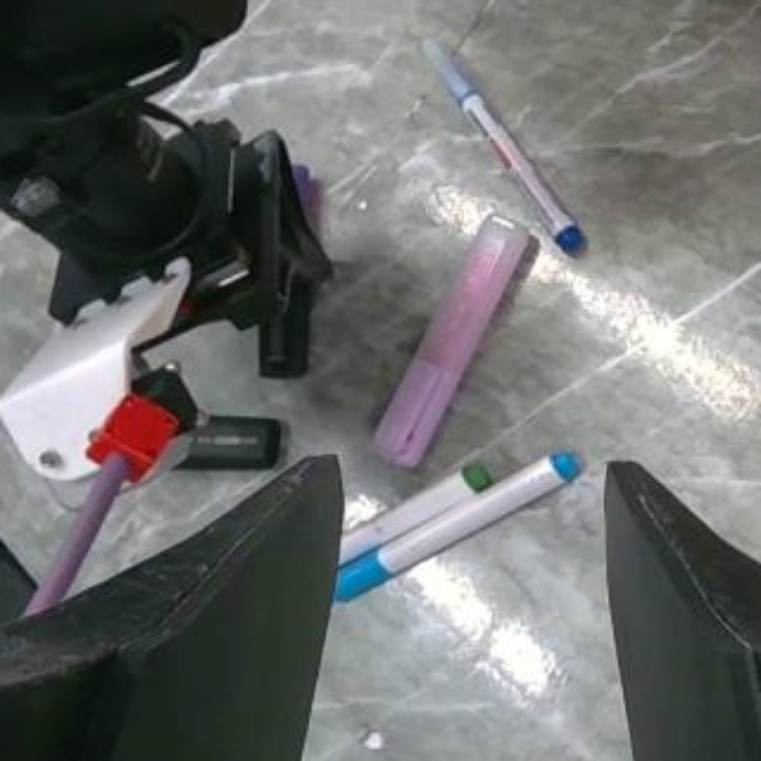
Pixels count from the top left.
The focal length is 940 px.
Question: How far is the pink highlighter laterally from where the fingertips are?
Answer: left 0.7in

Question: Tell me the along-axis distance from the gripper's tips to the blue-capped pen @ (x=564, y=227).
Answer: around 8.7in

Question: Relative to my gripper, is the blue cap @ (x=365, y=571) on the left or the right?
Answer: left

